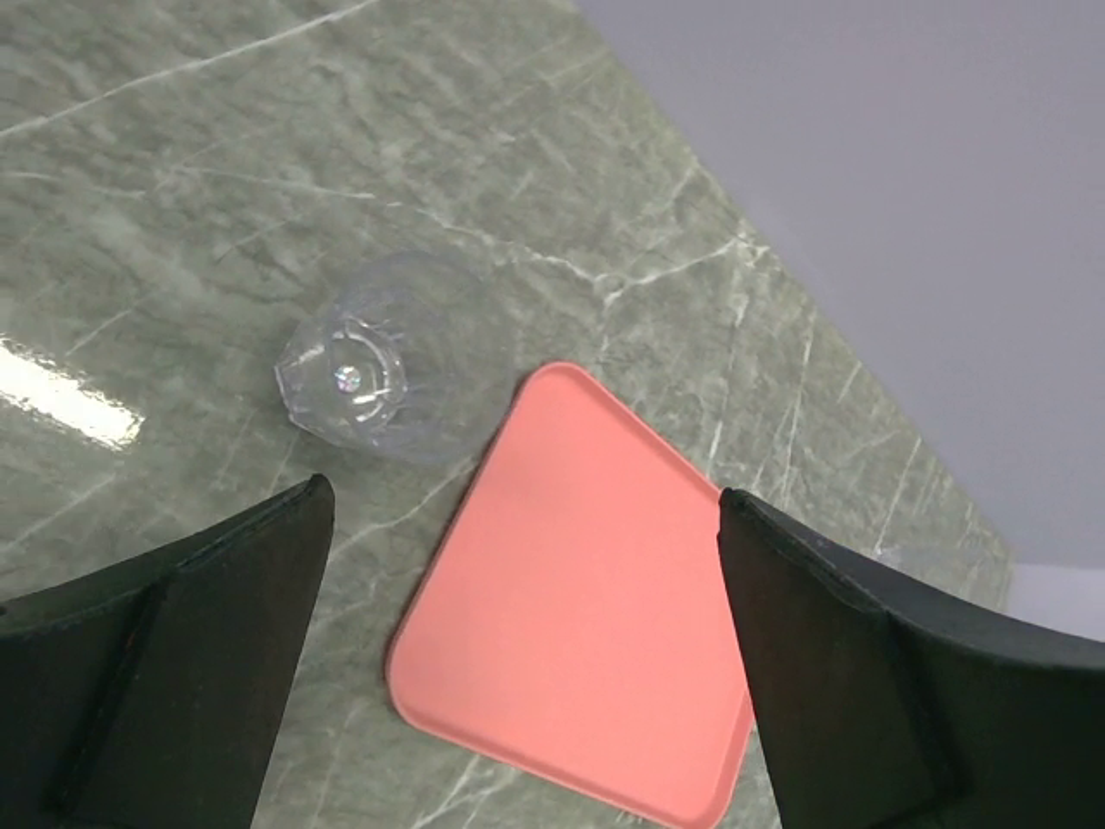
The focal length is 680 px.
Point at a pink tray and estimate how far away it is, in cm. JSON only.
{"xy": [565, 646], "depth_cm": 41.4}
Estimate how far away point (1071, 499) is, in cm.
75.2
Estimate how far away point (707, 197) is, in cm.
52.6
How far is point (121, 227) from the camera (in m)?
0.280
